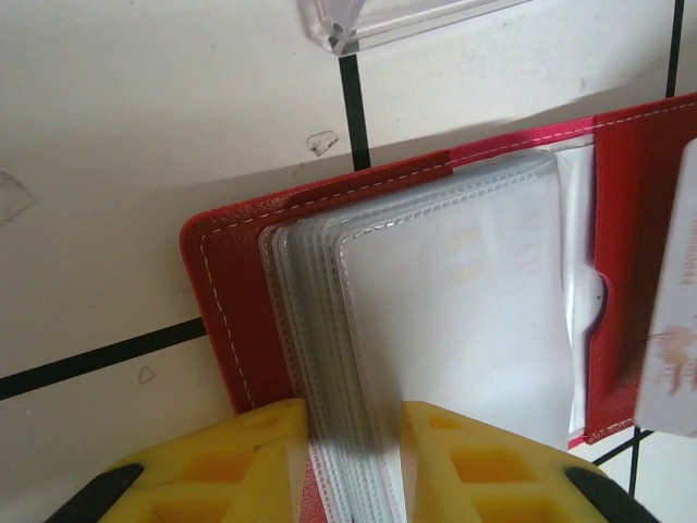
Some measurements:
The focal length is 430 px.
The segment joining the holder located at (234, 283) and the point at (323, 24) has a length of 5.1 centimeters.
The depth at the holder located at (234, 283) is 8.1 centimeters.
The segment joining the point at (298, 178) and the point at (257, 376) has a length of 4.1 centimeters.
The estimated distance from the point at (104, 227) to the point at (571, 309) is 11.7 centimeters.
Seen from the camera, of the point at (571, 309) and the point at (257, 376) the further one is the point at (571, 309).
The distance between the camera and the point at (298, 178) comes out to 8.5 centimeters.
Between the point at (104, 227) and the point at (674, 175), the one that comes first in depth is the point at (104, 227).
